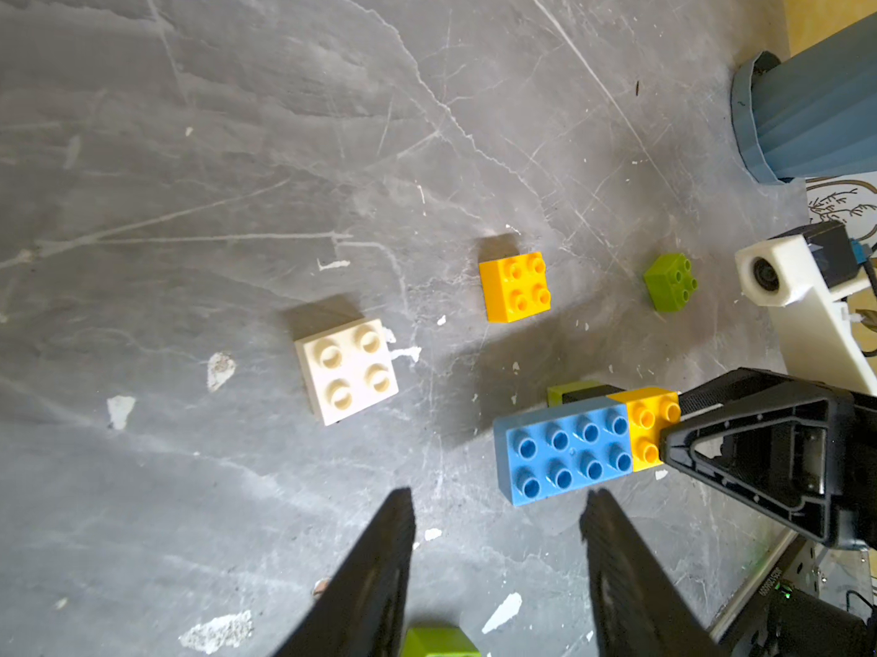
To approach the lime green brick at (670, 279) from the side facing the yellow square at (517, 295), do I come in from the left or right, in the camera view?
Left.
Suppose a cable pulls the blue brick at (550, 462) and the lime green brick at (670, 279) toward the lens at the same speed. Does the lime green brick at (670, 279) arrive first?
No.
With equal real widths, which would appear narrower in the image: the lime green brick at (670, 279) or the blue brick at (550, 462)?
The lime green brick.
If you scatter-plot the objects' pixel coordinates on matplotlib's default y-up axes without inverting them, which of the blue brick at (550, 462) or the lime green brick at (670, 279) is plotted higher?
The blue brick.
After turning the printed photo 360 degrees, which side of the yellow square at (517, 295) is the lime green brick at (670, 279) on, right or left?
Right.
